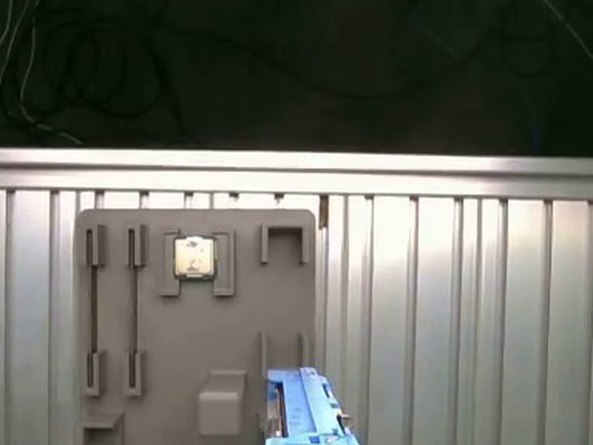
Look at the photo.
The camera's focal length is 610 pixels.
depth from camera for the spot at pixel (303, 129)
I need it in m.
1.40
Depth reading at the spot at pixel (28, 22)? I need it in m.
1.40
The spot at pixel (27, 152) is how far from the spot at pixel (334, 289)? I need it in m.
0.30
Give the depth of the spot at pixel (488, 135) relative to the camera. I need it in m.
1.42
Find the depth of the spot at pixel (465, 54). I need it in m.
1.43
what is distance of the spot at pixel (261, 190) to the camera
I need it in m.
0.55
